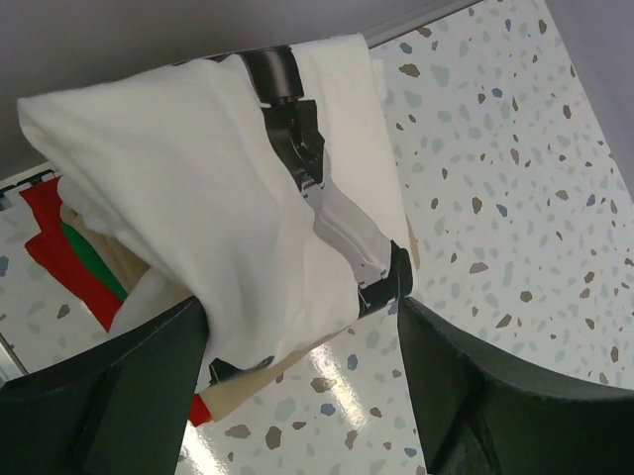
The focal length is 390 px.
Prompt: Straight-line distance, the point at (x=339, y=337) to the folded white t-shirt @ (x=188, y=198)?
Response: 27.6 cm

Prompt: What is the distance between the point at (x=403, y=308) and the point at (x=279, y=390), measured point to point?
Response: 26.2 cm

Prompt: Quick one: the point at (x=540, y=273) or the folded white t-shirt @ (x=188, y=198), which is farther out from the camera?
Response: the point at (x=540, y=273)

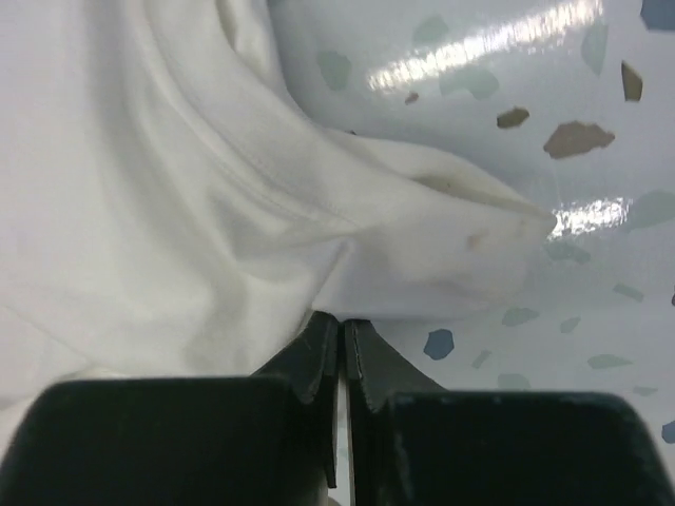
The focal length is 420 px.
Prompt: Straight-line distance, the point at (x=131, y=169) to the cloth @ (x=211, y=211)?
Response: 3.8 cm

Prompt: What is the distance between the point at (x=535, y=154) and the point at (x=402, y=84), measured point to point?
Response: 5.3 cm

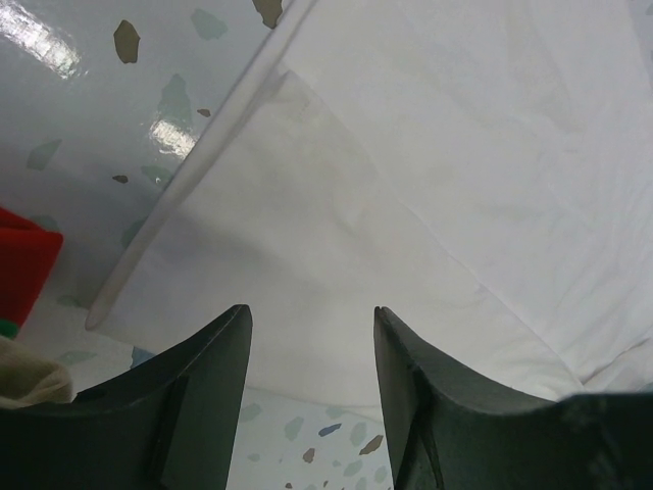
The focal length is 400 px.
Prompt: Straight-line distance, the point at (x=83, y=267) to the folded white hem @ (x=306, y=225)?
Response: 9.8 cm

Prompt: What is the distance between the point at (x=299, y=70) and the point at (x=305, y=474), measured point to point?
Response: 23.2 cm

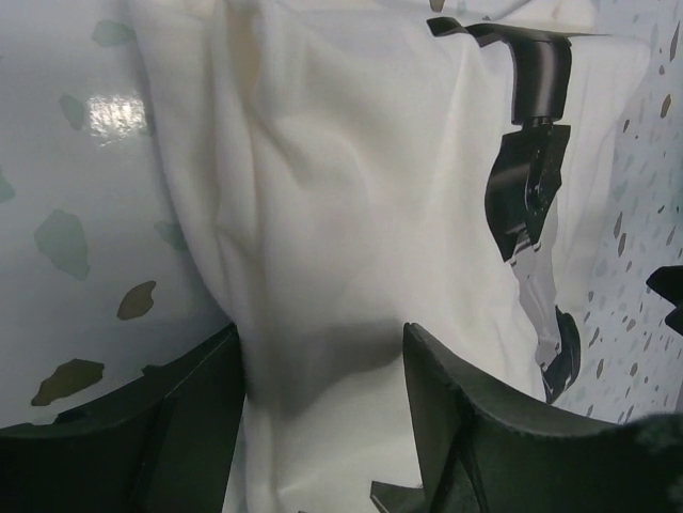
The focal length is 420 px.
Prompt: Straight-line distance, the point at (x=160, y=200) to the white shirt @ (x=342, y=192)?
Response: 5.5 cm

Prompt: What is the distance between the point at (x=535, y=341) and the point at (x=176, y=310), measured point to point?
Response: 17.7 cm

